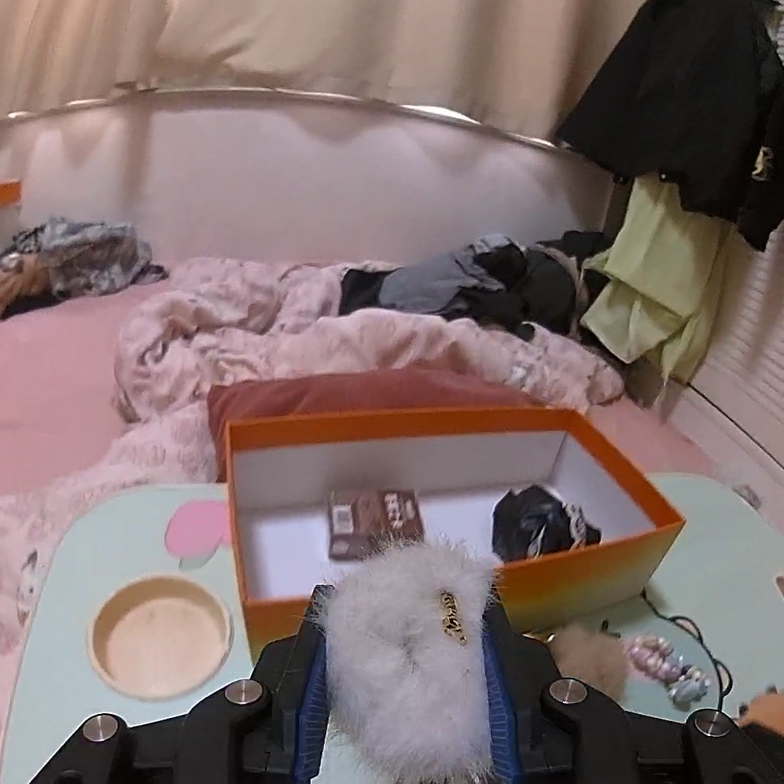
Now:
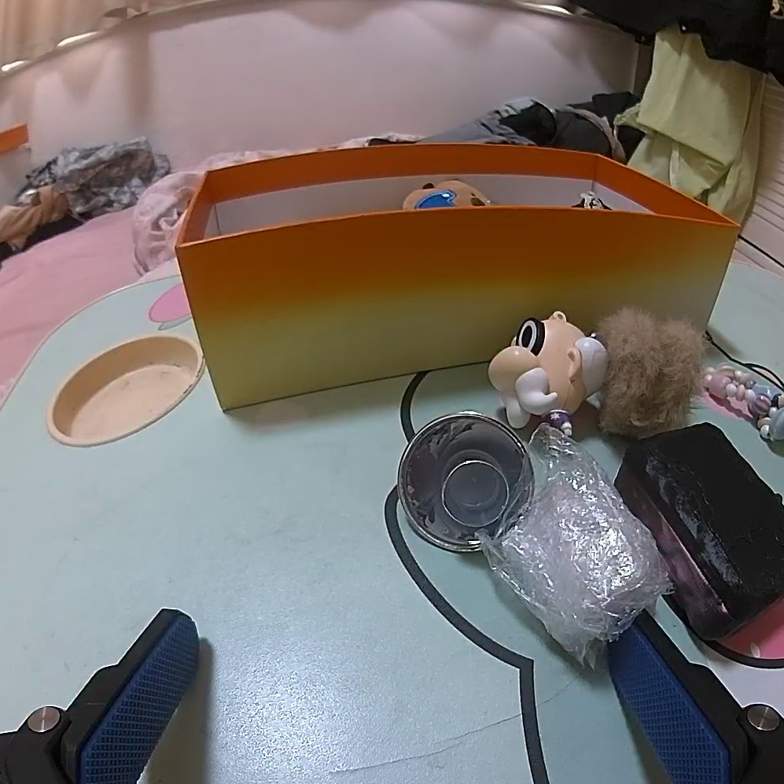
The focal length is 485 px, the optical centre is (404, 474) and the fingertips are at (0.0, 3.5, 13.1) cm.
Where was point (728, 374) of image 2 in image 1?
[652, 646]
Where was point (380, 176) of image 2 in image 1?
[386, 437]
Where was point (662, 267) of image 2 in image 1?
[615, 570]
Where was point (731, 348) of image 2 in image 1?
[661, 603]
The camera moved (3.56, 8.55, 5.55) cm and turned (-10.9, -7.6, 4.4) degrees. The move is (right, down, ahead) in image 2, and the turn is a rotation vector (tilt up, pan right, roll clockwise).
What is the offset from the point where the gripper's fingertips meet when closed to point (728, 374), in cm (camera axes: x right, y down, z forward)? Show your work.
In image 1: (652, 646)
Lens distortion: too large to triangulate
Depth ≈ 18.2 cm
Right of the camera ≈ 14.8 cm
Down from the camera ≈ -4.6 cm
Offset = (right, down, depth) - fingertips = (14.8, -4.6, 18.2) - (0.0, 3.5, 13.1) = (14.8, -8.1, 5.1) cm
If I closed now, would that point be between the fingertips? no
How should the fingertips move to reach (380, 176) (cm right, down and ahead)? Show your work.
In image 1: (386, 437)
Lens distortion: too large to triangulate
Depth ≈ 23.0 cm
Right of the camera ≈ -1.3 cm
Down from the camera ≈ -16.4 cm
Offset = (right, down, depth) - fingertips = (-1.3, -16.4, 23.0) - (0.0, 3.5, 13.1) = (-1.3, -19.9, 9.9) cm
If I closed now, would that point be between the fingertips? no
